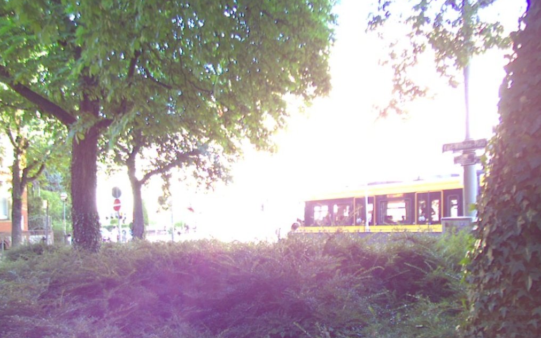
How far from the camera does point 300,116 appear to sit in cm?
1069

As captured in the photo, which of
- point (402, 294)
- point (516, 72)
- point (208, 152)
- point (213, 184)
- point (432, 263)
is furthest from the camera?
point (213, 184)

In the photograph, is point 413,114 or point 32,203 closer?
point 413,114

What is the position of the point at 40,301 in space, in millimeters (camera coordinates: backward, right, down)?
(-5028, -2287, 1274)

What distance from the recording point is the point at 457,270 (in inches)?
230

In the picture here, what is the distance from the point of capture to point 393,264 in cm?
630

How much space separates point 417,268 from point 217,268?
2.47 meters

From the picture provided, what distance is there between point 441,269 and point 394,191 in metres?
22.1

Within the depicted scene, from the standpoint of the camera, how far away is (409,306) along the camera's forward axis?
19.1 ft

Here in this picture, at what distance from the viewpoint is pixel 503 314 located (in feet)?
16.1

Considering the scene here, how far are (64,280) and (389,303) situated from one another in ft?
11.6

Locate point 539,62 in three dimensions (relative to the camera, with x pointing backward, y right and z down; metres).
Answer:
(-3.46, 1.61, -0.61)

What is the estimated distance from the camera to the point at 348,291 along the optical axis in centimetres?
526

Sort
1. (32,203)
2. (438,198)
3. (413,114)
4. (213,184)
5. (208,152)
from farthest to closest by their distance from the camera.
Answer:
(32,203)
(438,198)
(213,184)
(208,152)
(413,114)

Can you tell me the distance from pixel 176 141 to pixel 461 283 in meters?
16.4

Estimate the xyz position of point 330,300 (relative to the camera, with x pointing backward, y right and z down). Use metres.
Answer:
(-5.01, 0.56, 1.21)

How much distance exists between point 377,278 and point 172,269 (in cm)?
239

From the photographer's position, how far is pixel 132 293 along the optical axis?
5044 mm

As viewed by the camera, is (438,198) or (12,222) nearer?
(438,198)

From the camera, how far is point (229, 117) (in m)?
17.2

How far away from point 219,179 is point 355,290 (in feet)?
56.1

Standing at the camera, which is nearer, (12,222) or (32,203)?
(12,222)

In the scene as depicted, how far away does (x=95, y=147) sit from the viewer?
1364cm
